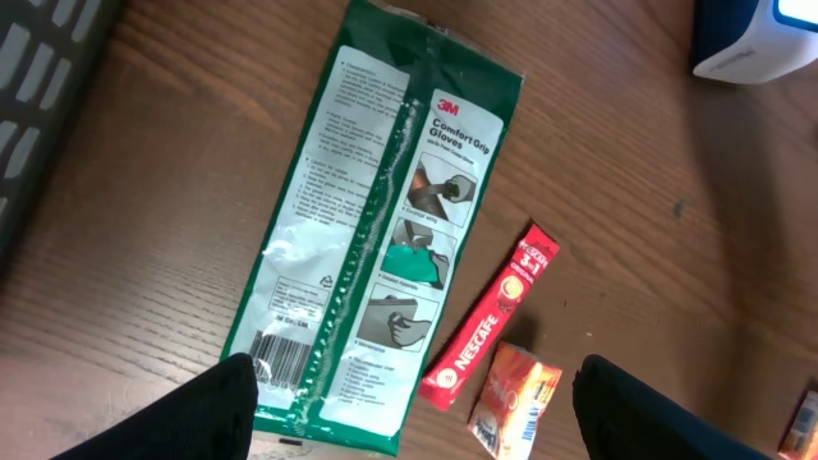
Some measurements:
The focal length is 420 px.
**In this image, would the green packet at pixel (410, 114) be right or left of the barcode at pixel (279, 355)?**
right

**Compared with the orange packet at pixel (520, 382), which side is the barcode on in the image, left or right?**
left

**Considering only the image's vertical axis, to reach the orange packet at pixel (520, 382), which way does the green packet at pixel (410, 114) need to move?**
down

**Toward the green packet at pixel (410, 114), does the barcode need to move up or down in the image?**
up

**Along the gripper's pointing axis, does a displacement of 8.7 cm leave the fingertips short of the plane level with the barcode?**
yes

